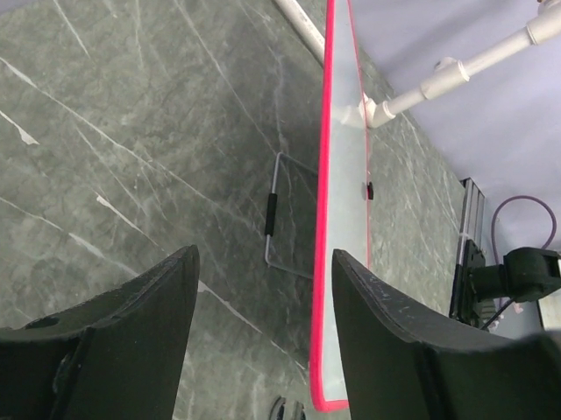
far object the spot at 328,340 vs the spot at 464,338: the spot at 328,340
nearest to cam (the spot at 467,180|the spot at 342,116): the spot at 342,116
the spot at 543,362 distance from viewpoint: 1.4 inches
point-to-point distance the spot at 291,271–the spot at 159,106: 9.3 inches
camera depth of the spot at 291,271: 17.8 inches
the spot at 159,106 camera range: 15.7 inches
